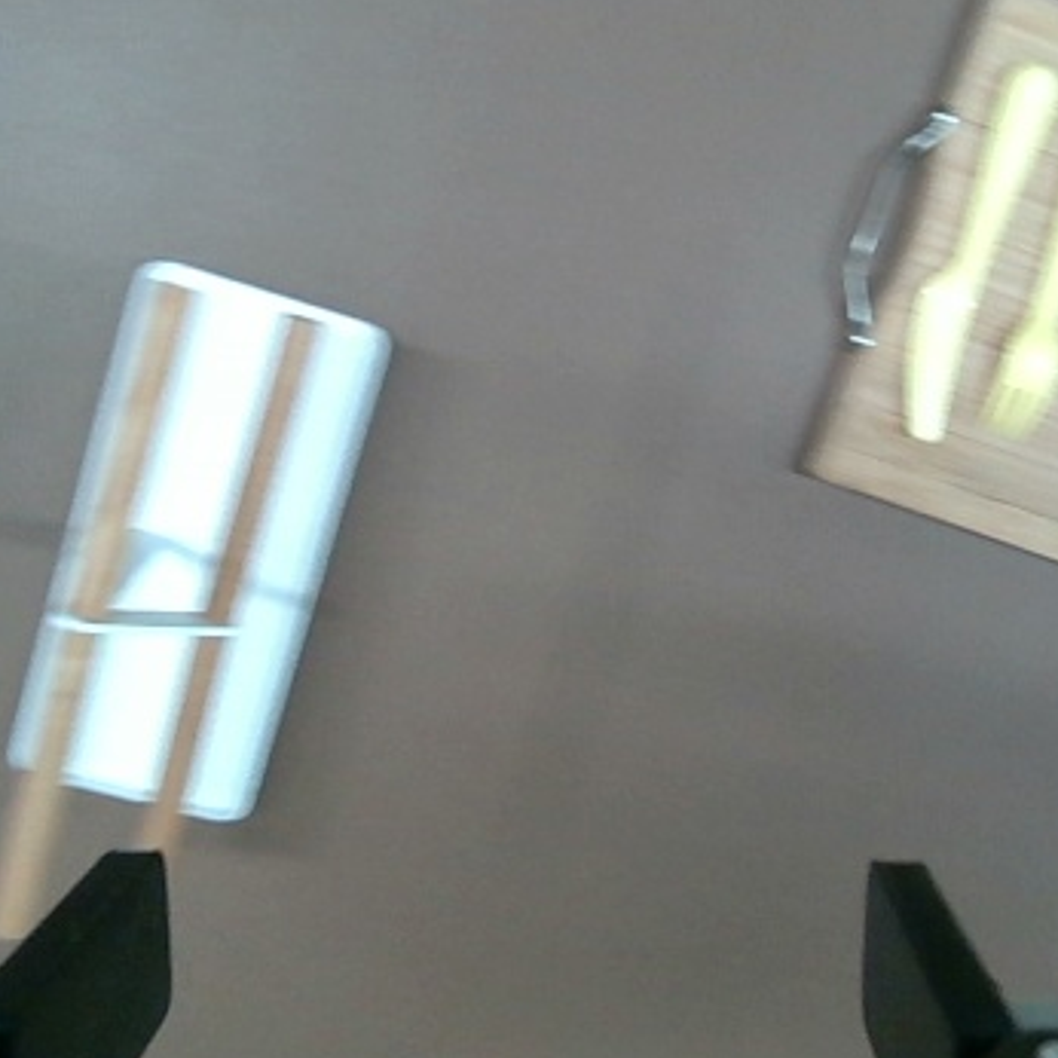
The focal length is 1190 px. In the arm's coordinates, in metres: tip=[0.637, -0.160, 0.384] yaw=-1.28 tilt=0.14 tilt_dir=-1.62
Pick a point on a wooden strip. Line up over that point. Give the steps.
Wooden strip: pixel (172, 784)
Spot straight below the gripper: (458, 503)
Gap right in the image ≈ -0.112 m
Gap up in the image ≈ -0.090 m
Image right, in the arm's axes = (cos(yaw), sin(yaw)) = (cos(-1.28), sin(-1.28)) = (0.287, -0.958)
Image up, in the arm's axes = (-sin(yaw), cos(yaw)) = (0.958, 0.287)
Move = gap right × image right + gap up × image up = -0.112 × (0.287, -0.958) + (-0.090) × (0.958, 0.287) = (-0.118, 0.081) m
Goal = tip + move = (0.637, -0.160) + (-0.118, 0.081) = (0.519, -0.079) m
Distance to move = √((-0.118)² + 0.081²) = 0.143 m
Already lined up (within 0.02 m)? 0.143 ≥ 0.02, so no
